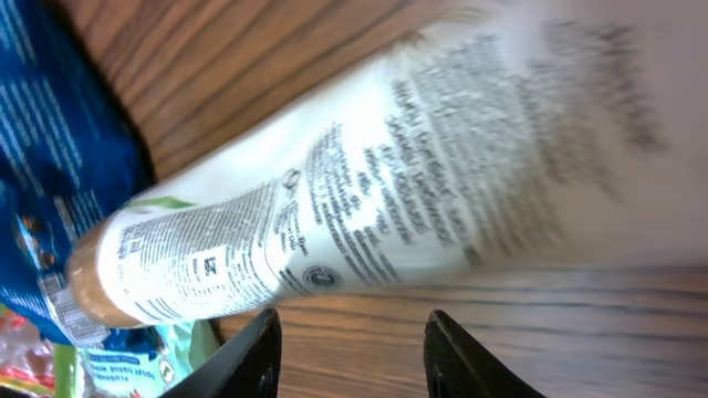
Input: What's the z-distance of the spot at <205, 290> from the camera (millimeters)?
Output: 94 mm from the camera.
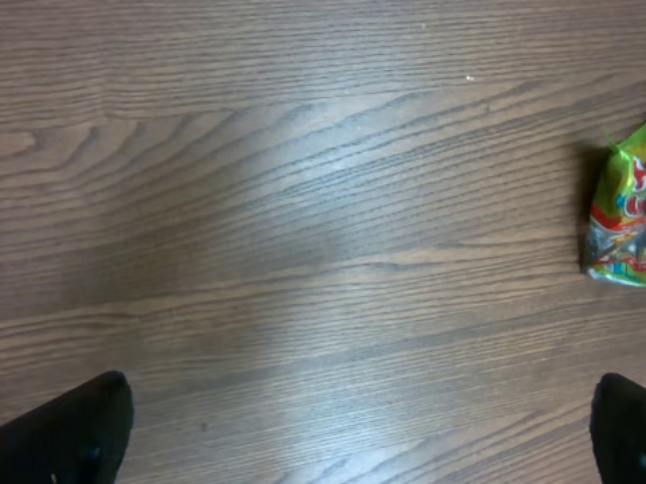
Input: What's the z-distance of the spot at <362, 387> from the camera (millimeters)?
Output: 352 mm from the camera.
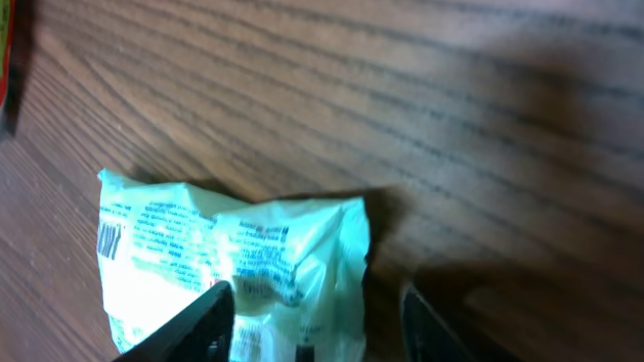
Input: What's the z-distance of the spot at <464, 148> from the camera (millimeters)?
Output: 84 mm from the camera.
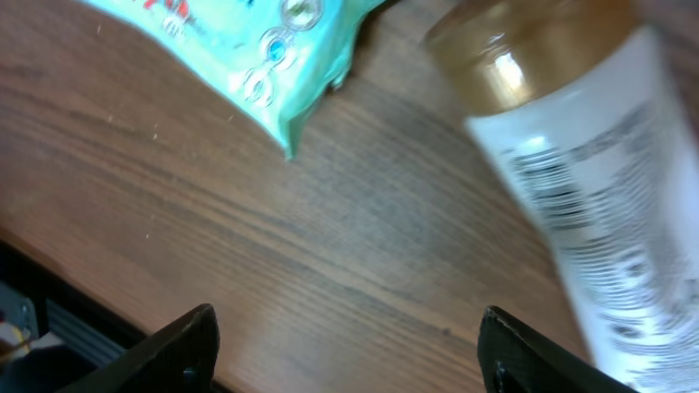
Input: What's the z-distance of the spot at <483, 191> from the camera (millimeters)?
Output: 153 mm from the camera.
